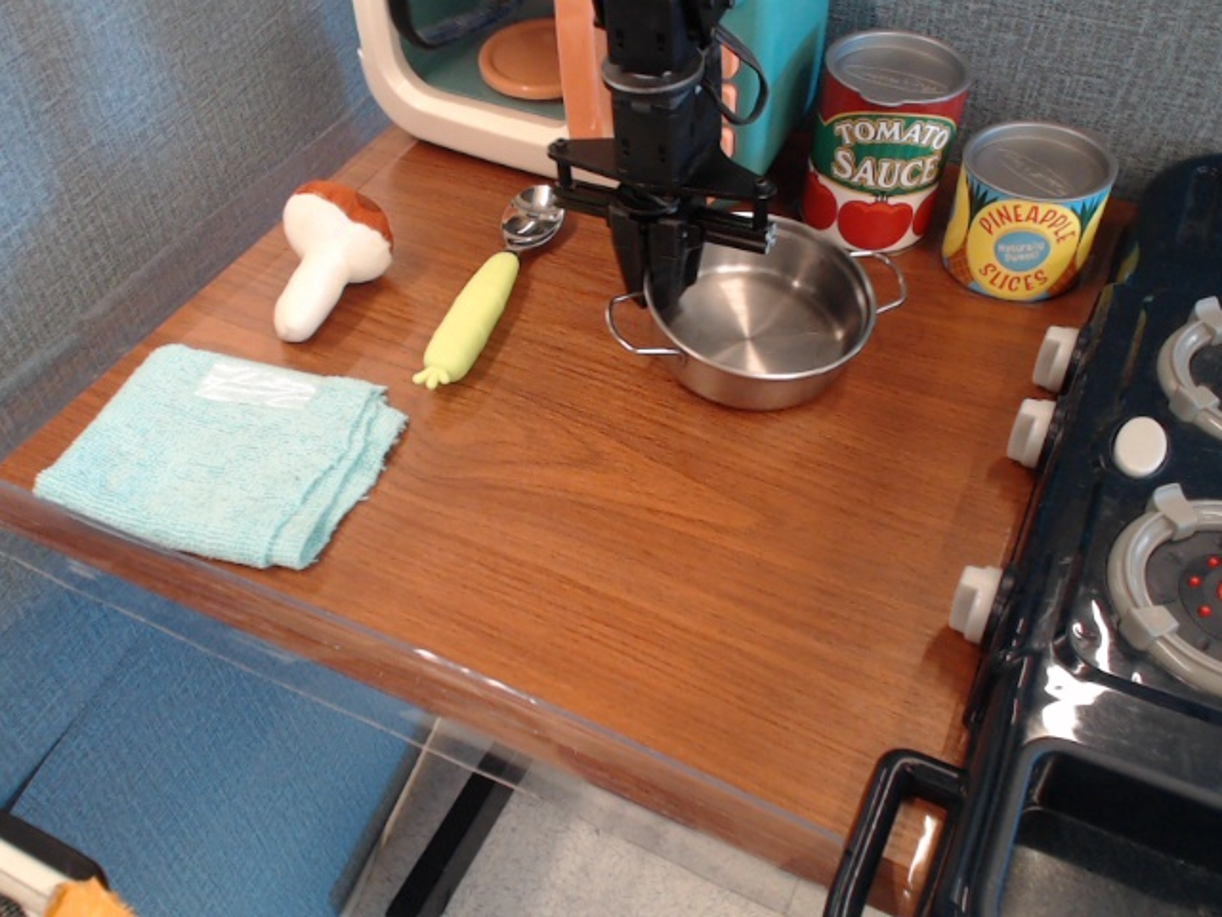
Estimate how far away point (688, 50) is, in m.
0.437
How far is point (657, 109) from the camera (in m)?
0.444
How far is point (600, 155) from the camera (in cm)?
48.6
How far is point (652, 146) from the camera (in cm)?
45.7
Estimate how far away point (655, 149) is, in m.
0.458
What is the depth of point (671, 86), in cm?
43.3
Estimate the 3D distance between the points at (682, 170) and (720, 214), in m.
0.027
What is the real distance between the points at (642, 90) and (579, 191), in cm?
7.7
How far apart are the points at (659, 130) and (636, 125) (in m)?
0.010
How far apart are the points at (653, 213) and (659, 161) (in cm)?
3.2
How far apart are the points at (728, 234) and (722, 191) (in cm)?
2.1
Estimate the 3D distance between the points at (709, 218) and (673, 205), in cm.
1.8
